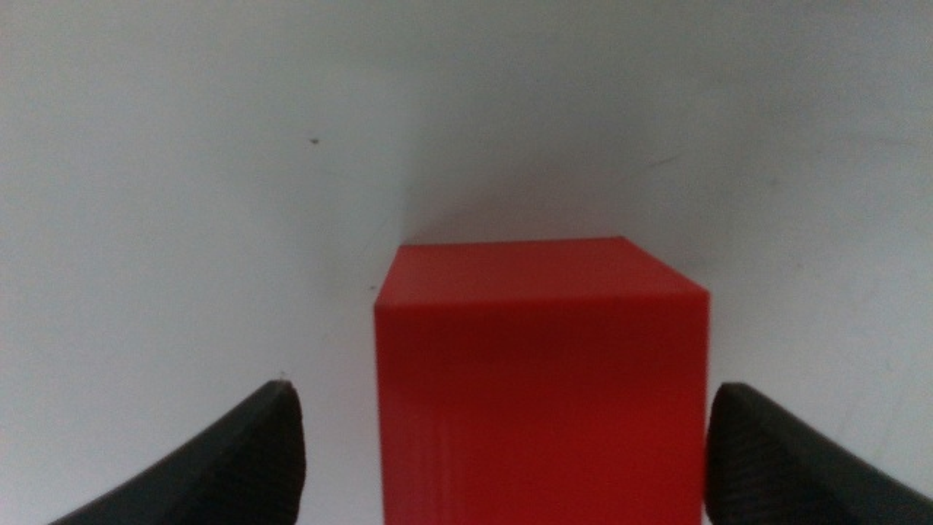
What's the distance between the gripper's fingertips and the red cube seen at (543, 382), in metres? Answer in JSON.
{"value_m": 0.023}

